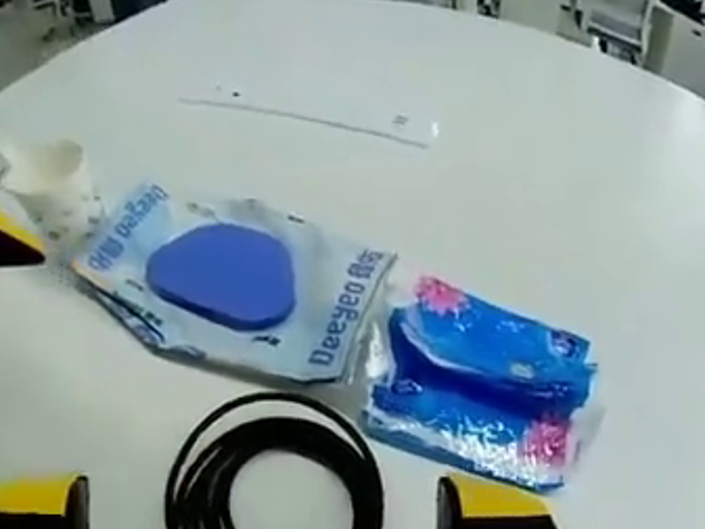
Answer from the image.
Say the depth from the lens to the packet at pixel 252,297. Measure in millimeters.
About 272 mm.
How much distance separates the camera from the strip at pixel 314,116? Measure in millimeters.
About 460 mm.
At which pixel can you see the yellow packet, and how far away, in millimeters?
No yellow packet in this image.
